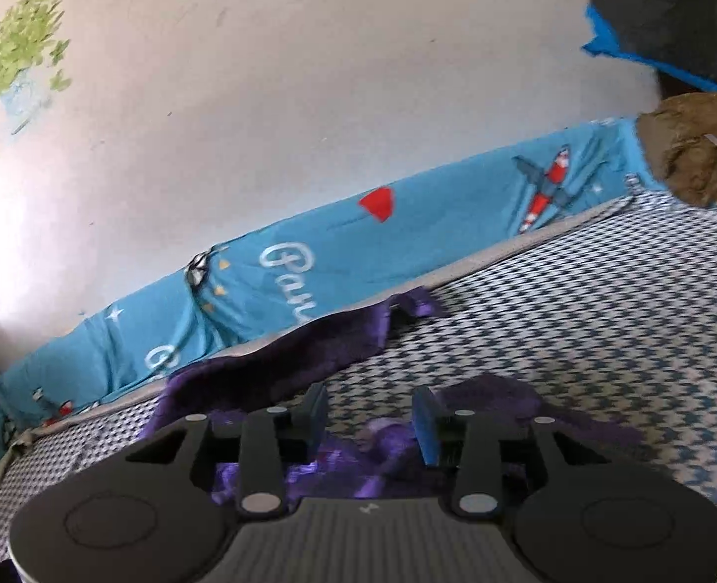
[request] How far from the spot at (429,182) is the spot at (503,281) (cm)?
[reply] 21.4 cm.
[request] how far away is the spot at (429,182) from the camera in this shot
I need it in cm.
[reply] 59.6 cm.
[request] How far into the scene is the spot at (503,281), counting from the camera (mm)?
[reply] 495 mm.
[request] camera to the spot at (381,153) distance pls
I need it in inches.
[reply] 26.4 in.
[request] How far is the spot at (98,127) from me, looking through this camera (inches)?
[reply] 22.4 in.
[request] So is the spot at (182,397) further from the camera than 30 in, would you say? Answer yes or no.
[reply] No.
